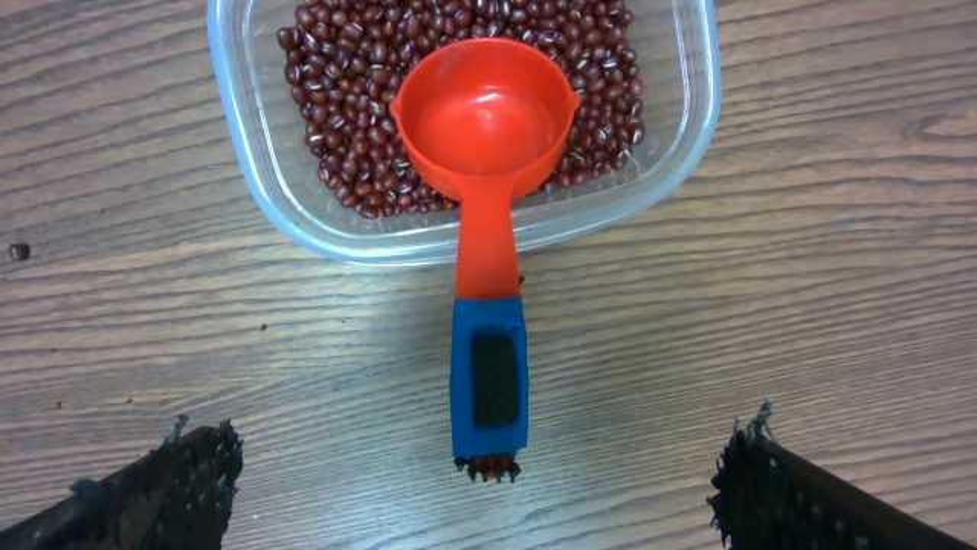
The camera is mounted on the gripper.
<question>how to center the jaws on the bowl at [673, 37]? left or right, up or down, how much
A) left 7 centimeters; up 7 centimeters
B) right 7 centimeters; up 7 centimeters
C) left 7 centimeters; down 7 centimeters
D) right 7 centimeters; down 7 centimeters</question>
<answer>B) right 7 centimeters; up 7 centimeters</answer>
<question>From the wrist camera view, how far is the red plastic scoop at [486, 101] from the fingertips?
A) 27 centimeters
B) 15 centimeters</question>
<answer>B) 15 centimeters</answer>
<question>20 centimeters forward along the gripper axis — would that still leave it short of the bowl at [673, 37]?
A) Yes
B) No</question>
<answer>B) No</answer>
